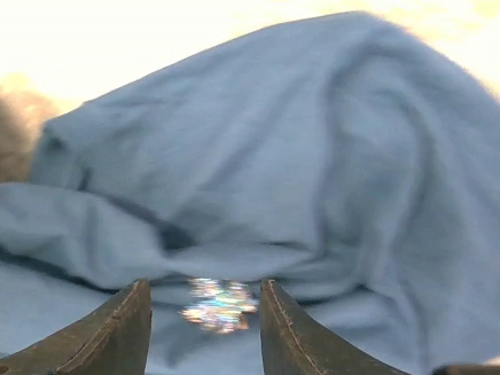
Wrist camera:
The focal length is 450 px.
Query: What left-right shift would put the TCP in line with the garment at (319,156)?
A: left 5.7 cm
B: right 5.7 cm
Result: B: right 5.7 cm
